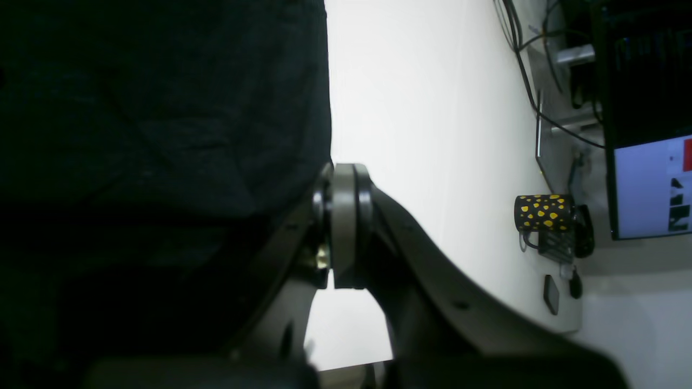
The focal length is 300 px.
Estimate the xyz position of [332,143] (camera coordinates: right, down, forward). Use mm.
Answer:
(-13, -47, 270)

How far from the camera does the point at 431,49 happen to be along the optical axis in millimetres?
404

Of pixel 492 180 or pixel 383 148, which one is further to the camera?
pixel 492 180

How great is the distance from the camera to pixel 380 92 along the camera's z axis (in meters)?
0.320

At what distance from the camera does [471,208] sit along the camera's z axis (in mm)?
484

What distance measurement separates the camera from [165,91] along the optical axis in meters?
0.174

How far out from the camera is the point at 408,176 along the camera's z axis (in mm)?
354

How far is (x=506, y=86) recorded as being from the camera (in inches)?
24.72

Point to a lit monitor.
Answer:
(652, 187)

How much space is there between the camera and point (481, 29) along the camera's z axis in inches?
21.24

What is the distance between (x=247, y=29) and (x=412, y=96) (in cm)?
21.8

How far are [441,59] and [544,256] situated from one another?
0.684m

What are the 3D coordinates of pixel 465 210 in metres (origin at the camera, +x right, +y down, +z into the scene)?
(0.187, 0.024, 0.466)

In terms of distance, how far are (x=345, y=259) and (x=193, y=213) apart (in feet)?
0.408

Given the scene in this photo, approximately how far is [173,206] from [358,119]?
18.6 cm

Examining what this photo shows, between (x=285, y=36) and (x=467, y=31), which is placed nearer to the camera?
(x=285, y=36)

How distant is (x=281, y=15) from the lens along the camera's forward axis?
0.222 metres

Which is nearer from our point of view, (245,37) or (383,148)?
(245,37)
